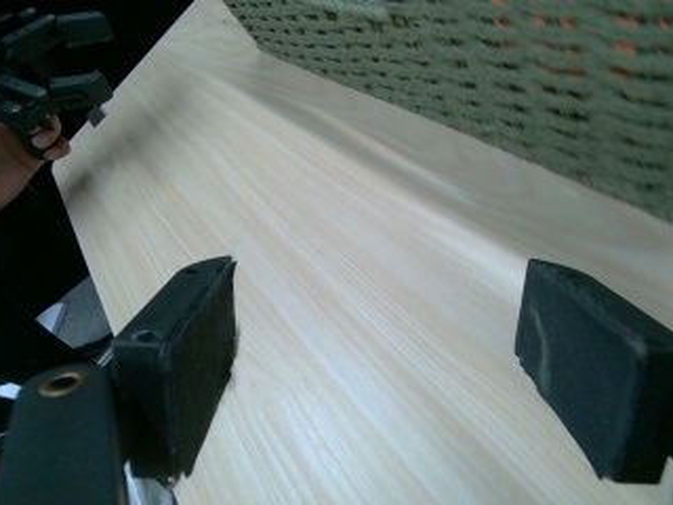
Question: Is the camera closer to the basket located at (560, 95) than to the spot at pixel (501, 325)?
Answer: yes

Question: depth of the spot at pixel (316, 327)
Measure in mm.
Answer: approximately 245 mm

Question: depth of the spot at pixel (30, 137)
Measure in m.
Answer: approximately 0.425 m

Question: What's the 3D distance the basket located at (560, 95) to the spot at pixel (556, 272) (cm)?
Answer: approximately 10.7 cm

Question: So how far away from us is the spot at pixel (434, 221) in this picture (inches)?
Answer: approximately 9.3 in

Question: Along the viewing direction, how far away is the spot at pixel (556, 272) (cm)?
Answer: approximately 9.0 cm

